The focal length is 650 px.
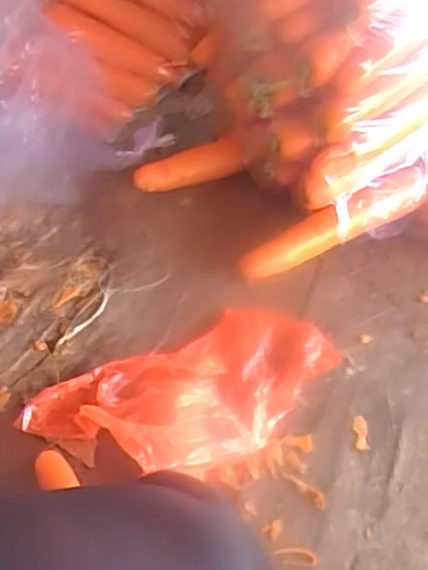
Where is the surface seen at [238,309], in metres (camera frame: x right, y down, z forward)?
(0.025, 0.025, 0.678)

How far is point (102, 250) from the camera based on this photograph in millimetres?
721

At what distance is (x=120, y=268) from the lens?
0.696m

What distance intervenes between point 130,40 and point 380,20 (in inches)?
12.74

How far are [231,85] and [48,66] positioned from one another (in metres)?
0.231

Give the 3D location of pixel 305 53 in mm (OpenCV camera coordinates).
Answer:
(90, -228, 636)

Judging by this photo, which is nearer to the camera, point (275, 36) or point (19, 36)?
point (275, 36)

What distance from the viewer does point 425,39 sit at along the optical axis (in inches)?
25.81

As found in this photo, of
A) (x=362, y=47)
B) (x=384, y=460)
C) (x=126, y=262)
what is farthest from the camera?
(x=126, y=262)

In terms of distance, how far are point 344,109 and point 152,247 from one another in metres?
0.258

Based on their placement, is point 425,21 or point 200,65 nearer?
point 425,21

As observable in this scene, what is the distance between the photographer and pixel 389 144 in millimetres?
688

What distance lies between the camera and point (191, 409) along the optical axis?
1.724 ft

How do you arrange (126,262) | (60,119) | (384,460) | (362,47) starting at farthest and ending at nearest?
1. (60,119)
2. (126,262)
3. (362,47)
4. (384,460)

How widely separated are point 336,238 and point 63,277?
29.3 centimetres

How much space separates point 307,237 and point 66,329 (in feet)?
0.895

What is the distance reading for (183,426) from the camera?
501 millimetres

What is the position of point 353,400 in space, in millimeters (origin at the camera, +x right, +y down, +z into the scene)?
(127, 105, 600)

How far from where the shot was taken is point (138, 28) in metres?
0.797

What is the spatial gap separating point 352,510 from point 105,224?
0.415 metres

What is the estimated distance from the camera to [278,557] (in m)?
0.494

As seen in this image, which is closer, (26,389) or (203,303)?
(26,389)

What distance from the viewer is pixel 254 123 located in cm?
72.6
